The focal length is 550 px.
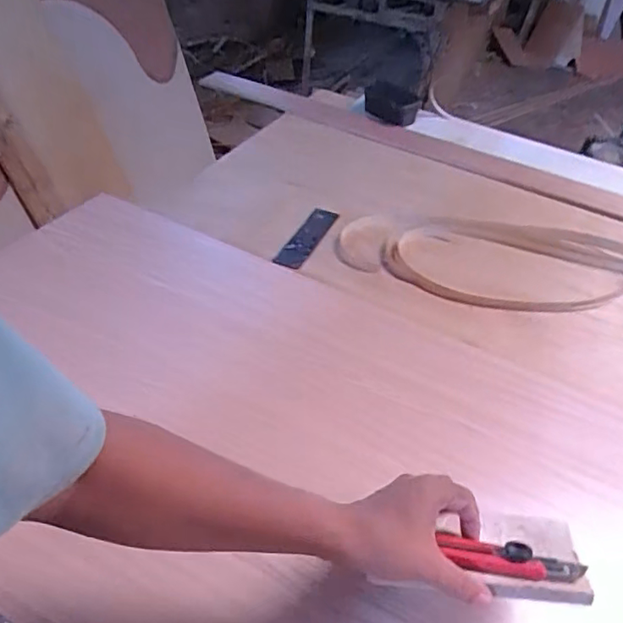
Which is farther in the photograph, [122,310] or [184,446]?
[122,310]

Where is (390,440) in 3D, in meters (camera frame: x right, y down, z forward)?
(0.100, 0.164, 0.697)

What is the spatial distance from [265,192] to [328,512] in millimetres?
778

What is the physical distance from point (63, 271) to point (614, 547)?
893 millimetres

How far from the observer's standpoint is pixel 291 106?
1.411 m

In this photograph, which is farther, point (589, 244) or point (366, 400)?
point (589, 244)

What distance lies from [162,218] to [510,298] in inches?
25.27

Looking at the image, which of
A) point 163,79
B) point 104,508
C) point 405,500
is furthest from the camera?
point 163,79

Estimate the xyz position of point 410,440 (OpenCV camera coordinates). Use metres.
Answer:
(0.126, 0.164, 0.698)

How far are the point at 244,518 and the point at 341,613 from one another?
0.620ft

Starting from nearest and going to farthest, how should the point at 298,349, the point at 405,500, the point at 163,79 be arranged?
1. the point at 405,500
2. the point at 298,349
3. the point at 163,79

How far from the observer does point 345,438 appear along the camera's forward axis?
698mm

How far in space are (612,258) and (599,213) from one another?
20.3cm

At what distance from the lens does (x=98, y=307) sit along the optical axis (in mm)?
892

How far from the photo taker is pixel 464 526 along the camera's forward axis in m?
0.505

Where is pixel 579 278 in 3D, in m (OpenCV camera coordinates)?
(0.467, -0.057, 0.959)

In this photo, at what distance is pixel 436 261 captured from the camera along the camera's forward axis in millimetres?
970

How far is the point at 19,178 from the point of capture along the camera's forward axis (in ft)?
5.972

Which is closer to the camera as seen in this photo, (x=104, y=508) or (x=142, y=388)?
(x=104, y=508)

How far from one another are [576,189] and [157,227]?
2.969 ft

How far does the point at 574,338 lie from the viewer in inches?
33.82

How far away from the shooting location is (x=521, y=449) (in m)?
0.695

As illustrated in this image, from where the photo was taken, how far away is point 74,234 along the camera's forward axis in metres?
1.001
